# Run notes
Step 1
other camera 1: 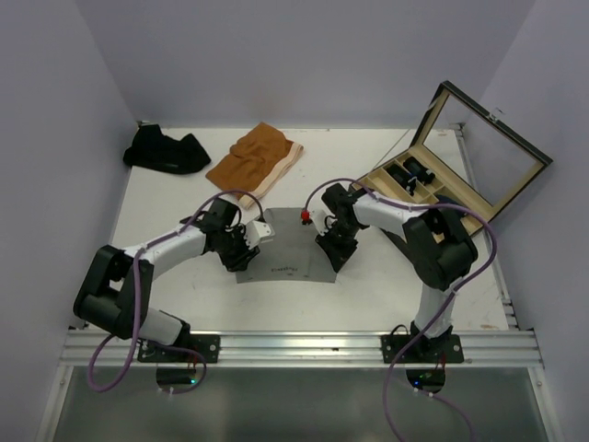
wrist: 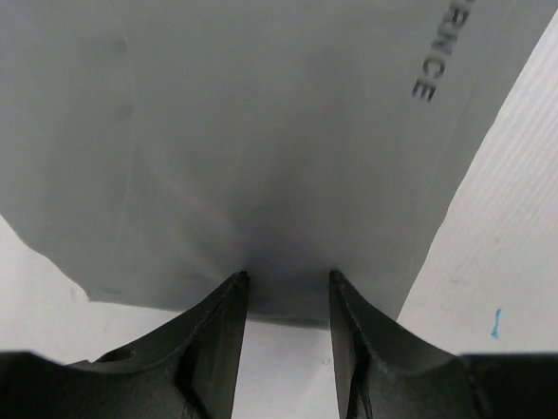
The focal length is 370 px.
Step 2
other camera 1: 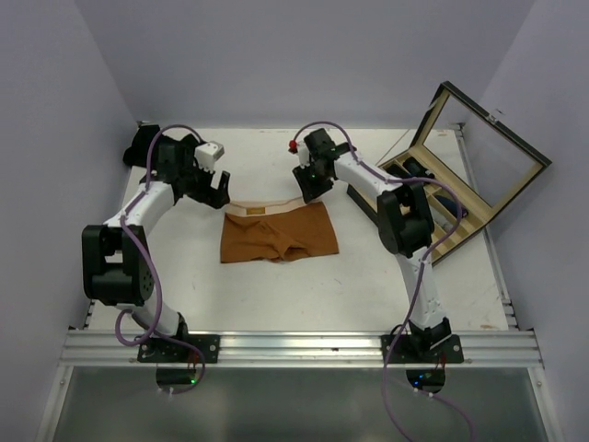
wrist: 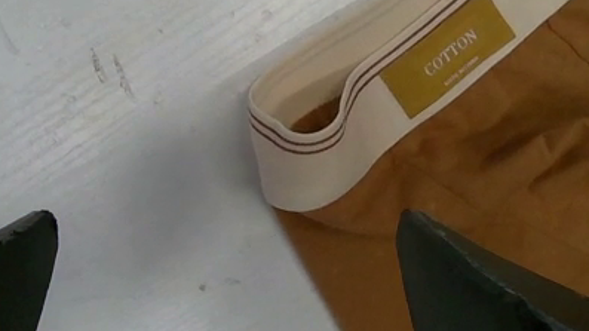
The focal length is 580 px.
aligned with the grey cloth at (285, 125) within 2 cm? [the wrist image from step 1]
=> Nope.
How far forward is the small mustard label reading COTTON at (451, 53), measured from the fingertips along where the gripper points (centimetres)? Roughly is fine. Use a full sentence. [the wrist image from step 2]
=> The remaining forward travel before the fingers are even with the small mustard label reading COTTON at (451, 53) is 10 cm.
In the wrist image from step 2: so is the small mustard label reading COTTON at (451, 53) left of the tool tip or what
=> Nope.
